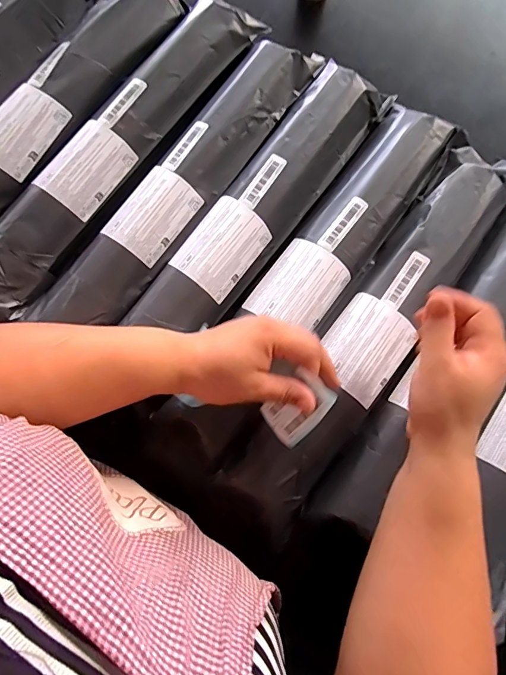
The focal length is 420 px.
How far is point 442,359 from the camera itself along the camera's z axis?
1.038ft

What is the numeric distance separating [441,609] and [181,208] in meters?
0.433

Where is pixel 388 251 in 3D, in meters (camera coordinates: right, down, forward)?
(0.153, -0.098, 0.478)

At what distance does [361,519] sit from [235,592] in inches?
6.52

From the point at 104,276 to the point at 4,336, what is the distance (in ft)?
0.464

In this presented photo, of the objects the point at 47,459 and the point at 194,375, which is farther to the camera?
the point at 194,375

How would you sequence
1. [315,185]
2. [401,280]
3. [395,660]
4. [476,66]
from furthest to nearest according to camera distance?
[476,66] → [315,185] → [401,280] → [395,660]

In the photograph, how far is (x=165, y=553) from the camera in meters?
0.285

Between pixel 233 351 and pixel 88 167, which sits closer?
pixel 233 351

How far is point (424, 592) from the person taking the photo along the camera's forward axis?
0.307 metres

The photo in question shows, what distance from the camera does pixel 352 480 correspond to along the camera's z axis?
0.421 meters

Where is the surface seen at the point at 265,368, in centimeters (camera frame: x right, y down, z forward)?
(1.0, 2.5, 34.4)

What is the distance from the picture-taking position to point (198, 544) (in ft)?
1.061

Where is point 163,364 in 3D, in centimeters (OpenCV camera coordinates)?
(-7.1, 2.2, 33.7)

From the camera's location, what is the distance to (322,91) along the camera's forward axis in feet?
1.597

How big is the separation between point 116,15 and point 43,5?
0.293ft

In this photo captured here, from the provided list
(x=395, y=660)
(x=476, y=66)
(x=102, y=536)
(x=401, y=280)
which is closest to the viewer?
(x=102, y=536)

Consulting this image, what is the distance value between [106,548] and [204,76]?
0.507m

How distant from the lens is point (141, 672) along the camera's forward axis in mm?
203

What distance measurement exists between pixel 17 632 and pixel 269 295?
0.333 m

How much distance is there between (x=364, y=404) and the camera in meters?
0.431

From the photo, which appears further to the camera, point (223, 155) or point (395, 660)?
point (223, 155)

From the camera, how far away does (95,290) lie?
44.6 cm
